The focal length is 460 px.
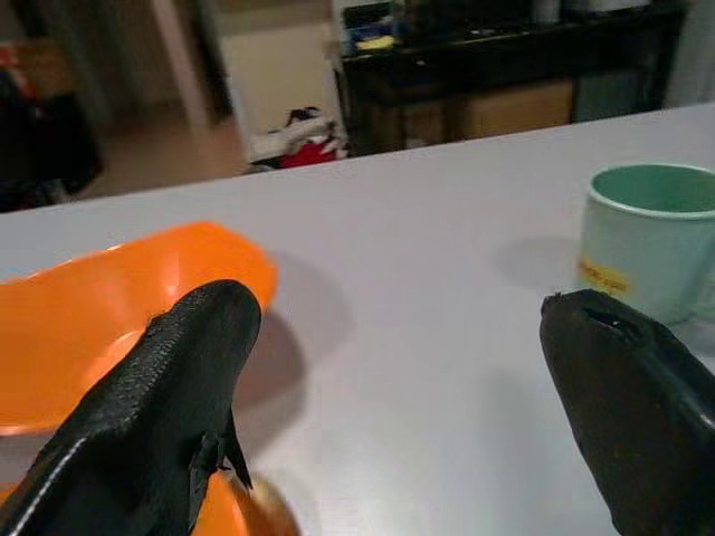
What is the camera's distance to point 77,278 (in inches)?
13.22

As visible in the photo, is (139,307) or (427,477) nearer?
(427,477)

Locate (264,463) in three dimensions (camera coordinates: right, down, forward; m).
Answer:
(-0.052, 0.102, 0.241)

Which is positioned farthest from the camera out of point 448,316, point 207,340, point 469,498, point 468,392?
point 448,316

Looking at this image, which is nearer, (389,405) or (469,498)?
(469,498)

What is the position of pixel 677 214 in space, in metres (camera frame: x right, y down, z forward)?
(0.163, -0.029, 0.234)

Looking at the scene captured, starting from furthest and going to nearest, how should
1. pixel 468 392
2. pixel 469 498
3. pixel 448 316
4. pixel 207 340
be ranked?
pixel 448 316, pixel 468 392, pixel 469 498, pixel 207 340

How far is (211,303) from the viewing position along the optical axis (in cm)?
8.2

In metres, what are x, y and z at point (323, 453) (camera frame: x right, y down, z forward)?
(-0.020, 0.097, 0.242)

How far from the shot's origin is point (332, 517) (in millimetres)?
215

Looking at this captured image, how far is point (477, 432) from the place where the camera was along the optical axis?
240mm

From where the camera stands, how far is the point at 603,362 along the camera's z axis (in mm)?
78

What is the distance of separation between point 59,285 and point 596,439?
1.184 ft

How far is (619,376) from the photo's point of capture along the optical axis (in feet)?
0.241

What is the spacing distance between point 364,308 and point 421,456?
0.423ft

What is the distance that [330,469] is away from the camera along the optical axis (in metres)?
0.234

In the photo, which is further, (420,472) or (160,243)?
(160,243)

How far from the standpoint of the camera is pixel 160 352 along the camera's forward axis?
6.7 cm

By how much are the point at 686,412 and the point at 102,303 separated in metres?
0.363

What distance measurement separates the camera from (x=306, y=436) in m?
0.253

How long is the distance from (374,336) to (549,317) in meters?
0.224

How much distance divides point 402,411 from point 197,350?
20.6 cm

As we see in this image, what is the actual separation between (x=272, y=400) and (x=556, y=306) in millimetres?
222
